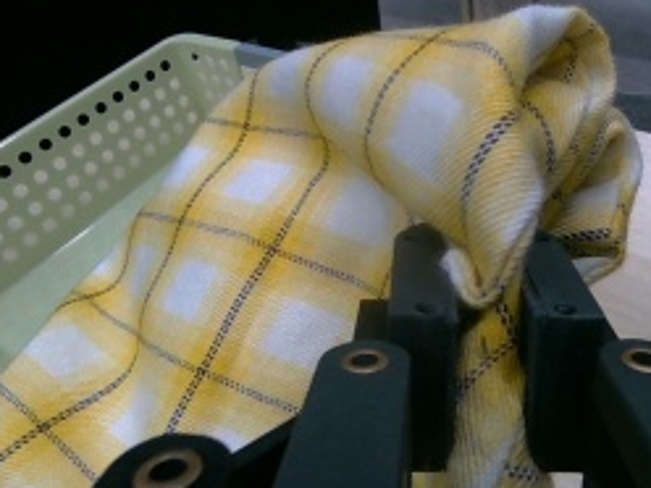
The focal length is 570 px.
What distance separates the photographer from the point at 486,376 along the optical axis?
0.257 ft

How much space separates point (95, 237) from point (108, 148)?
2.58 inches

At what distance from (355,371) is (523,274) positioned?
0.03 metres

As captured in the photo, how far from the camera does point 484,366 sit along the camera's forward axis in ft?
0.26

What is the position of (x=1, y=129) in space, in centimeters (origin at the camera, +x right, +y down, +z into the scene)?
(-69.1, -24.9, 134.9)

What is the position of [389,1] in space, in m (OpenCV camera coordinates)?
(0.238, -0.890, 2.057)

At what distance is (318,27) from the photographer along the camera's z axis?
1613 millimetres

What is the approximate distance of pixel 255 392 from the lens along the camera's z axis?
110 millimetres

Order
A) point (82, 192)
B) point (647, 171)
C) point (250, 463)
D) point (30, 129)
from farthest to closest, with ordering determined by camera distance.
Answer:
point (82, 192) > point (30, 129) > point (647, 171) > point (250, 463)

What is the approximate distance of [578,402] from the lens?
0.236 ft

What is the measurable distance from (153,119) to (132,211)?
0.07 m

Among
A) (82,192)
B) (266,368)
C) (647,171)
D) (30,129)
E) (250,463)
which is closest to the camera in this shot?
(250,463)

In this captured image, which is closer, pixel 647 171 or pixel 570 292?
pixel 570 292

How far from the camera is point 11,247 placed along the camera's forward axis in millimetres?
411

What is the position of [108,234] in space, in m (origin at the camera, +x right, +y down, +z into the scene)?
(-0.151, -0.007, 0.434)

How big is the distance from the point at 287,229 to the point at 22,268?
359mm

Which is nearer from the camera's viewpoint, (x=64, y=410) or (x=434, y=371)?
(x=434, y=371)

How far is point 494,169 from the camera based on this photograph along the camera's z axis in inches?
3.12

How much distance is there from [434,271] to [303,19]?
5.377 feet

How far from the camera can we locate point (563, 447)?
2.89 inches

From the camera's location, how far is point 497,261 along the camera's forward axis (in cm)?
8.0

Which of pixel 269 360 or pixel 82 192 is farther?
pixel 82 192
